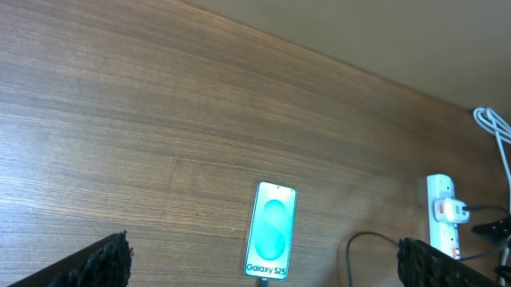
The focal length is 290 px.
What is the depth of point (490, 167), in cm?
75.3
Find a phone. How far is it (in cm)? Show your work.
Location: (268, 243)
Edge pixels: (264, 278), (276, 184)
Apparent span = √((276 − 264)² + (278 − 184)²) = 95 px
Real span ≈ 14.5 cm
Distance = focal length × real span / apparent span = 290 × 14.5 / 95 = 44.3 cm
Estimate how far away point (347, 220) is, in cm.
53.0
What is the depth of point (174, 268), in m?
0.396
